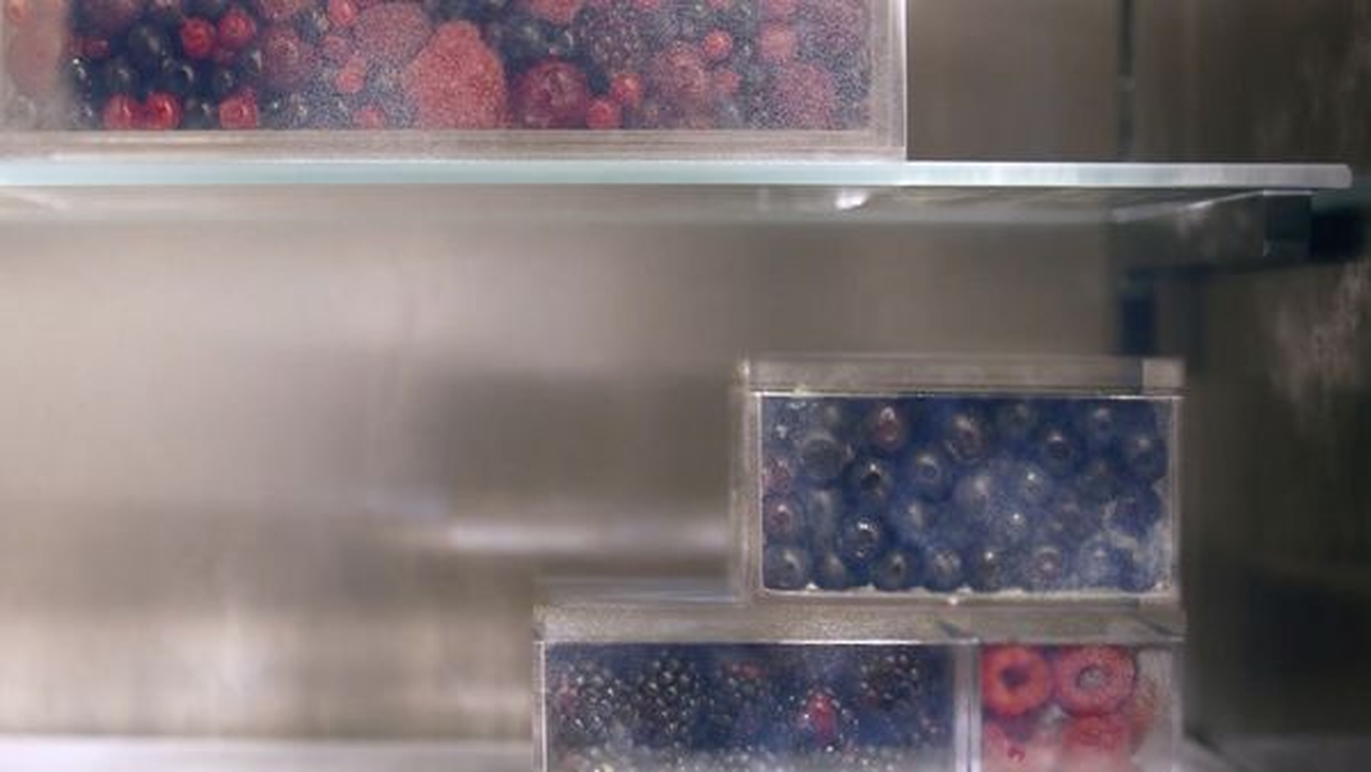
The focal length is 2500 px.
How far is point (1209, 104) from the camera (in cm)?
77.1
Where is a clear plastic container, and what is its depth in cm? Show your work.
Pixel: (957, 477)
Edges: (738, 477), (1177, 477)
Size in the image = 1177 - 738 = 439 px
Real size ≈ 12.0 cm
Depth = focal length × real size / size in the image = 2500 × 12.0 / 439 = 68.3 cm
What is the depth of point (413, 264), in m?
0.774
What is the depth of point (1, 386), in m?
0.772
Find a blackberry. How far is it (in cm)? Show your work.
Pixel: (667, 702)
Edges: (660, 747), (676, 649)
Size in the image = √((676 - 660)² + (747 - 649)²) = 99 px
Real size ≈ 2.7 cm
Depth = focal length × real size / size in the image = 2500 × 2.7 / 99 = 68.2 cm
